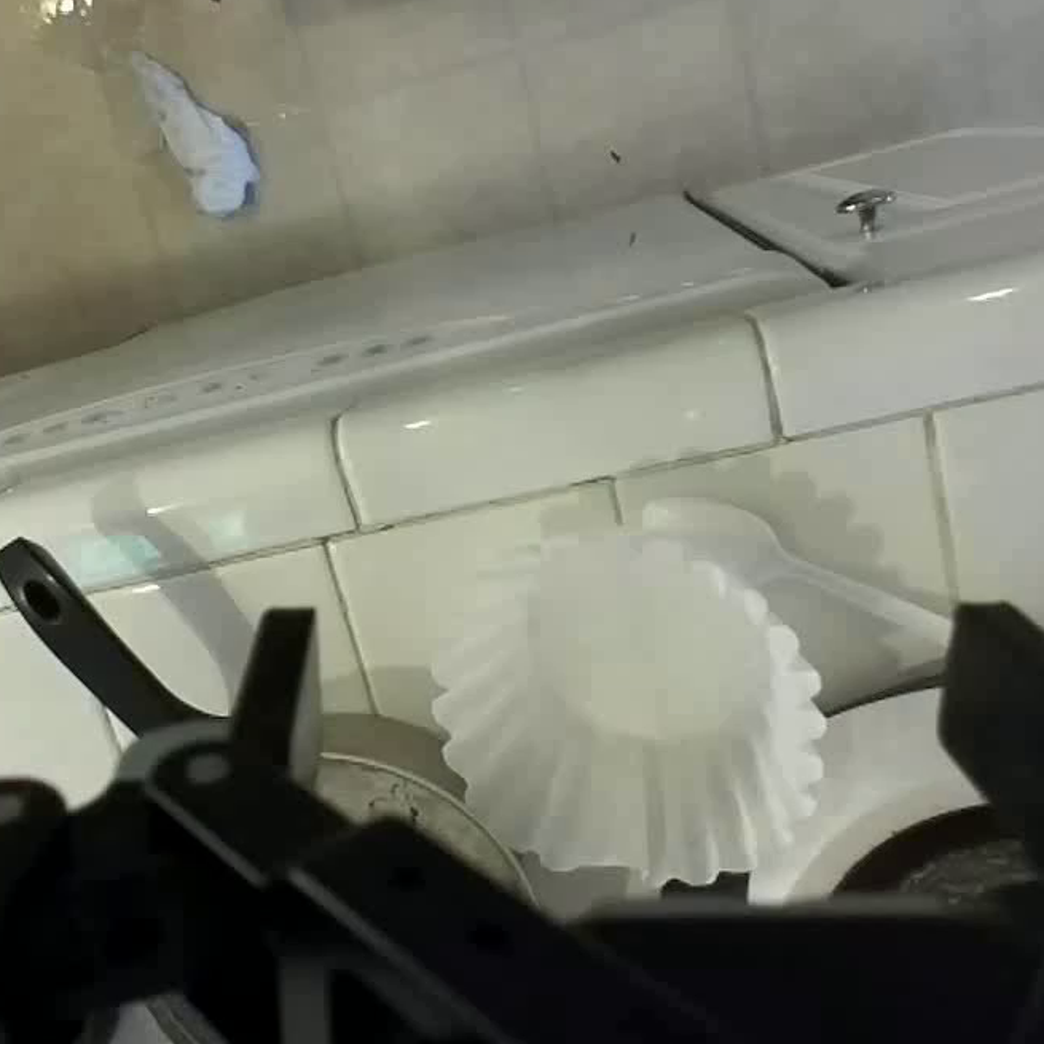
(1) Say the depth of the fluted filter @ (628, 718).
(A) 45cm
(B) 81cm
Solution: A
(2) What's the minimum gripper opening that fits around the fluted filter @ (628, 718)?
(A) 27cm
(B) 13cm
Solution: B
(3) Estimate depth: the handle @ (54, 606).
(A) 24cm
(B) 42cm
Solution: B
